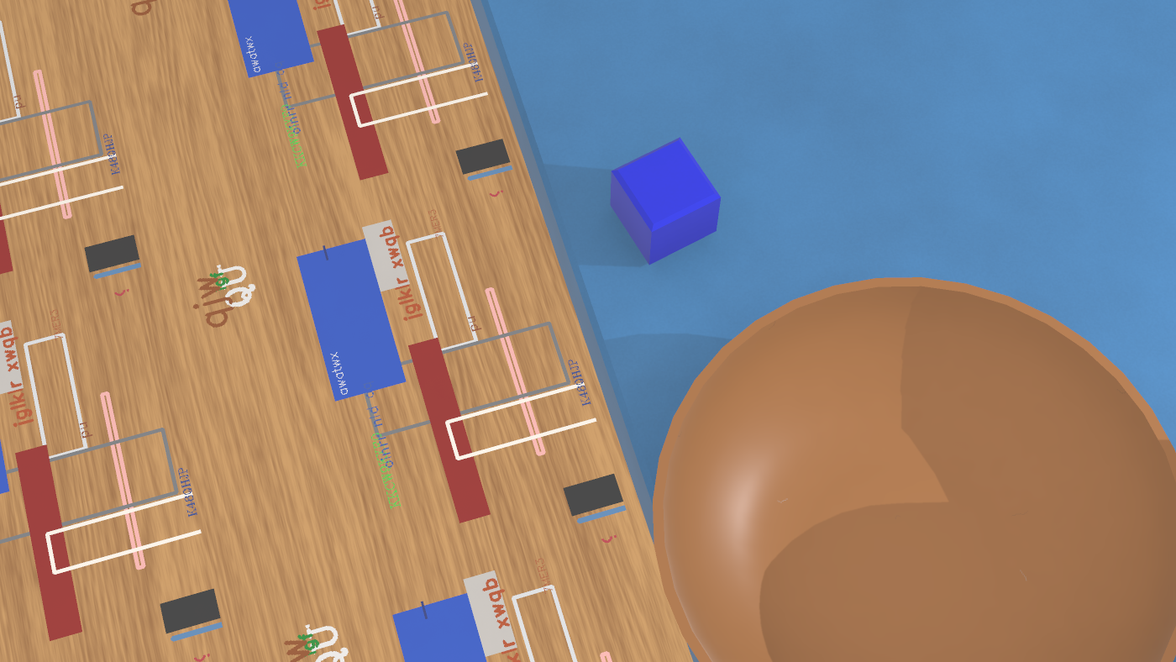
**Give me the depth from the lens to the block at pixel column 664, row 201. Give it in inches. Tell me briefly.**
22.4 inches from the camera.

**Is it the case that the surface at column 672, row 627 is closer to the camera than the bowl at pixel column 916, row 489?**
No

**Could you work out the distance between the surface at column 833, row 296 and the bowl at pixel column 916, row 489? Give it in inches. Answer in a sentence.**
I get 2.6 inches.

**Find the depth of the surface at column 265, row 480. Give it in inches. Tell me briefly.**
About 50.0 inches.

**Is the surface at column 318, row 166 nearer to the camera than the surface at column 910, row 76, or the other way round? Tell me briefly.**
Looks like the surface at column 910, row 76.

